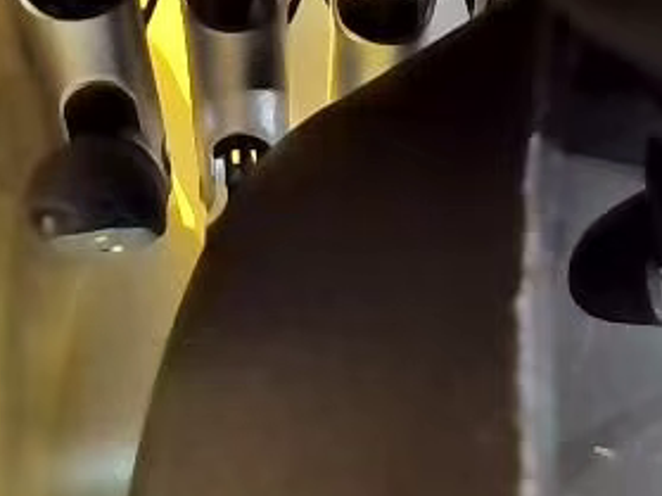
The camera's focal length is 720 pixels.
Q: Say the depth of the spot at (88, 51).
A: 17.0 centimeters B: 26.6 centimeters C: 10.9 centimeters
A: C
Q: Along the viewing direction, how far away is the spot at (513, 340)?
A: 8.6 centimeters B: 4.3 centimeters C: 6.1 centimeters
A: C
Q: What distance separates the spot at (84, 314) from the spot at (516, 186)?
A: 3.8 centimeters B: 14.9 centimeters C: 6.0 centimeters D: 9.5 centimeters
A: D
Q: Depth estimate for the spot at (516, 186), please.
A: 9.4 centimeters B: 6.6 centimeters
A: B
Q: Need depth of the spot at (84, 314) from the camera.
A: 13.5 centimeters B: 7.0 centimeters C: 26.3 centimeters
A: A
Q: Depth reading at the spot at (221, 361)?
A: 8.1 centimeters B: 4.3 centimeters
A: A
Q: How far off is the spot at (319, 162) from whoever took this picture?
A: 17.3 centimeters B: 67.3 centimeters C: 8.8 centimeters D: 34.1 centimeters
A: C
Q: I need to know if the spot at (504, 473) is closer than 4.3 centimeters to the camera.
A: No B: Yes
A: A
